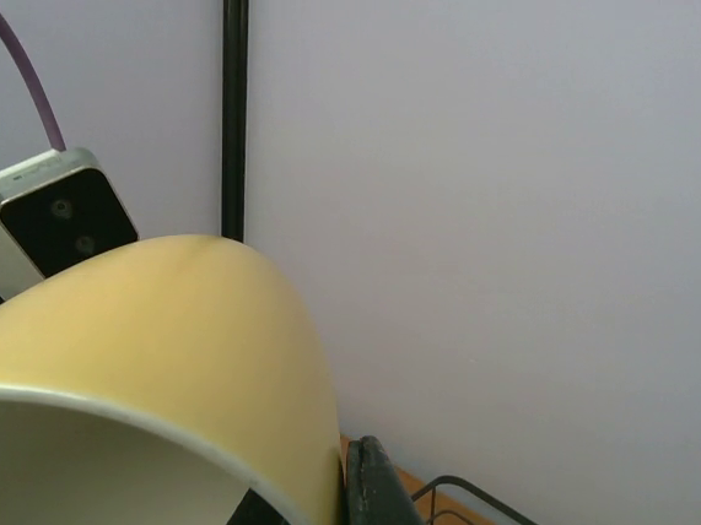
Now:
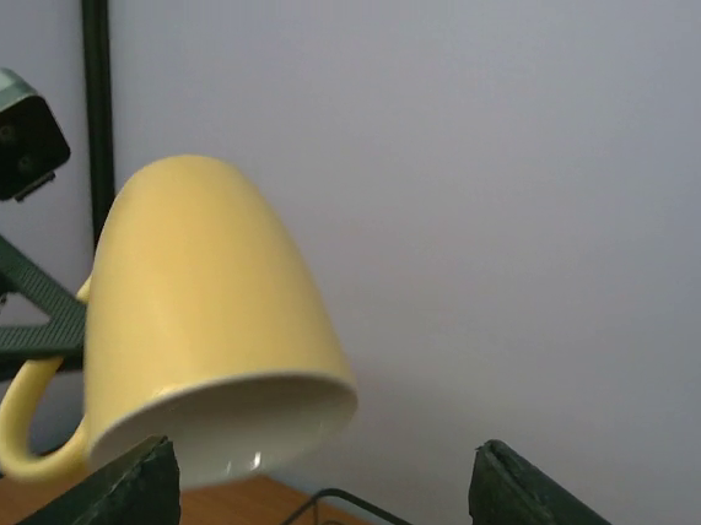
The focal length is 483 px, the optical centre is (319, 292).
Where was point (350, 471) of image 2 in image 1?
[470, 461]
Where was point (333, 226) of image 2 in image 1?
[473, 195]
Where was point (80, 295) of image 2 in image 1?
moved
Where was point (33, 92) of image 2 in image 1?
moved
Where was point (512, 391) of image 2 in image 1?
[683, 395]
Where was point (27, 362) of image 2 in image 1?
moved
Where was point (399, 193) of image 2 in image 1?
[556, 157]
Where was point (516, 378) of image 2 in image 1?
[689, 380]
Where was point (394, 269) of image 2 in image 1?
[542, 244]
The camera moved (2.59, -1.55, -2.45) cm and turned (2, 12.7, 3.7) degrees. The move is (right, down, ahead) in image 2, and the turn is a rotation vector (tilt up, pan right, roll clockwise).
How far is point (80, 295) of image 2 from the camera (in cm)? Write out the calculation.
Match in image 1: it moved, so can't triangulate
Depth ≈ 18.4 cm
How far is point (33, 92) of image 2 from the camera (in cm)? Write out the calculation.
Match in image 1: it moved, so can't triangulate
Depth ≈ 20.6 cm
